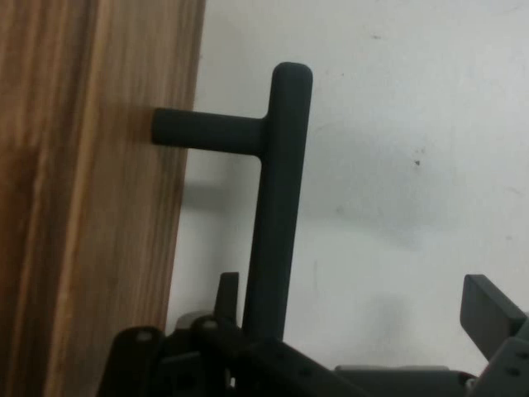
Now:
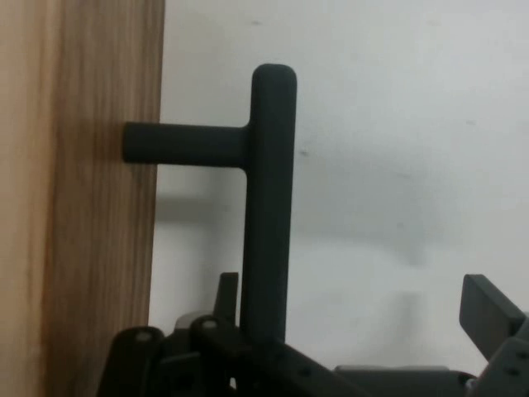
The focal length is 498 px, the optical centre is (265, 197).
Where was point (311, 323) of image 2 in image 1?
[418, 325]
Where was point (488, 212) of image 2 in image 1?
out of view
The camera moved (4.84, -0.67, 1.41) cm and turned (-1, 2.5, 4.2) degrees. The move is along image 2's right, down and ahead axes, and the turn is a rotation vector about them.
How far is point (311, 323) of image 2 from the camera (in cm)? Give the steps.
Match in image 1: (418, 325)
Lens distortion: small
With the camera's turn undone = (418, 325) rotated by (1, -2.5, -4.2) degrees = (402, 304)
Parallax in x = 402 - 311 = 91 px
Pixels from centre = 402 - 265 = 137 px
Depth = (focal length * move right - pixels from centre * move ahead) / parallax = (498 * 4.84 - 137 * 1.41) / 91 = (2410.32 - 193.17) / 91 = 2217.15 / 91 = 24.4 cm
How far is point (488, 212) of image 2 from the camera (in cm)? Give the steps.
Match in image 1: out of view, so can't triangulate
Depth by eye: about 24.6 cm
